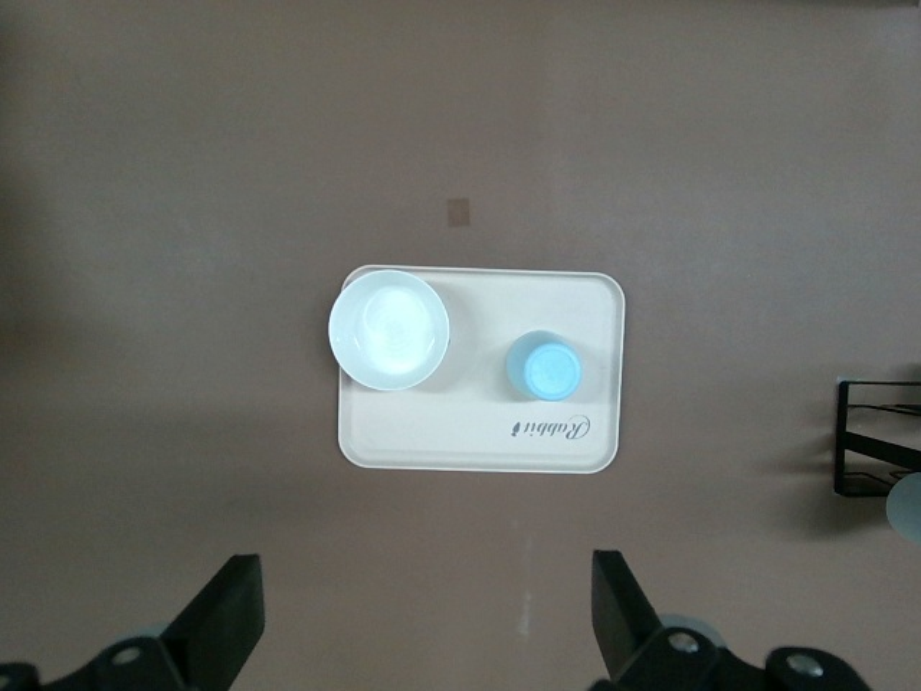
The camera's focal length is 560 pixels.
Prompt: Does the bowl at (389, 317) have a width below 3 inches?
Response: no

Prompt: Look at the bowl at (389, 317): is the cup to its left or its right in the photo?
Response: right

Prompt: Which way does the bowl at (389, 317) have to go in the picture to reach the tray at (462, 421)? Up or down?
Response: down

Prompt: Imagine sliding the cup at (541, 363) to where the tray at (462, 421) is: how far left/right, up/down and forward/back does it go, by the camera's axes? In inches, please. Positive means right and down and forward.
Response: [-2.9, 2.6, 3.7]

